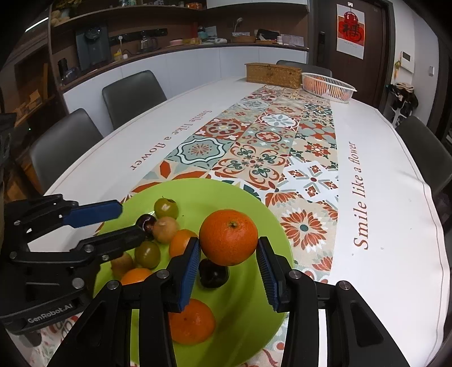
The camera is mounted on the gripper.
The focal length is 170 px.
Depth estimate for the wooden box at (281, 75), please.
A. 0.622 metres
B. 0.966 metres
A

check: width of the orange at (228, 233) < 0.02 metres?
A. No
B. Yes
A

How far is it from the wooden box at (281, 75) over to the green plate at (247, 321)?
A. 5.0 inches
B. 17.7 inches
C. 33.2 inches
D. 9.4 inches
C

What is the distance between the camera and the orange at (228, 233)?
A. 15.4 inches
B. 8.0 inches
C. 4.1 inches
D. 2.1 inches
C

